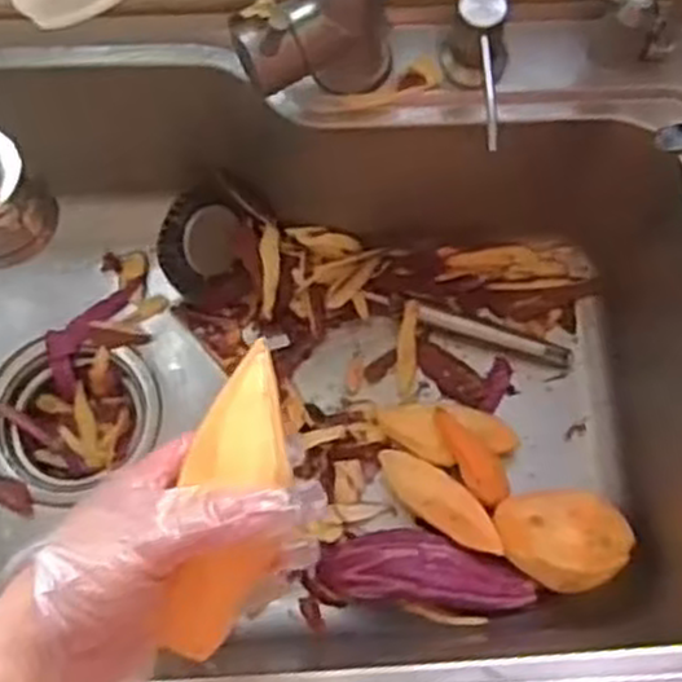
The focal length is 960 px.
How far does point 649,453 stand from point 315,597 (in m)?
0.269

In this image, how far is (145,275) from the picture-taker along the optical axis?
796mm

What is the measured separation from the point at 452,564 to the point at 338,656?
0.101m

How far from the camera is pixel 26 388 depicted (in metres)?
0.784

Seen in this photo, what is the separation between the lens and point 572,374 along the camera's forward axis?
0.757 meters

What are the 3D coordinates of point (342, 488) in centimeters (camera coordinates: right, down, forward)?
(0.1, 11.3, 74.5)

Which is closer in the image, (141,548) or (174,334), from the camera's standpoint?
(141,548)

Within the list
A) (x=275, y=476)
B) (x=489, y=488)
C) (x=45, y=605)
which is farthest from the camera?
(x=489, y=488)

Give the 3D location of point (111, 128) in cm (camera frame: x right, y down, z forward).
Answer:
(-19.7, -18.3, 81.8)

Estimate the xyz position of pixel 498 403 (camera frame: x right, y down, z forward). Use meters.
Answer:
(0.126, 0.049, 0.761)

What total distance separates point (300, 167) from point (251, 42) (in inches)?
10.19

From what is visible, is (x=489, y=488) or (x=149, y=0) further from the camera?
(x=489, y=488)

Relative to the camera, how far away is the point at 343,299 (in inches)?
30.13

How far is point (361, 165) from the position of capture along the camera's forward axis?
77.4 cm

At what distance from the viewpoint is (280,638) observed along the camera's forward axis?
69.8 centimetres

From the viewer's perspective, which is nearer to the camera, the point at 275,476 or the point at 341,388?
the point at 275,476

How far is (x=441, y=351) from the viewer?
0.769m

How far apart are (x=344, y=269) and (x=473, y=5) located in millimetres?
268

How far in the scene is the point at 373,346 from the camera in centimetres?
77.9

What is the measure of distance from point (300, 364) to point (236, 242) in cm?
11.1

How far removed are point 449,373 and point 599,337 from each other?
0.121 metres

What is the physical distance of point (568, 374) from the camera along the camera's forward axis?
75.8 centimetres

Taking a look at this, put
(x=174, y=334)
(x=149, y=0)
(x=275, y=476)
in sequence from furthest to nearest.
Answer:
(x=174, y=334), (x=149, y=0), (x=275, y=476)
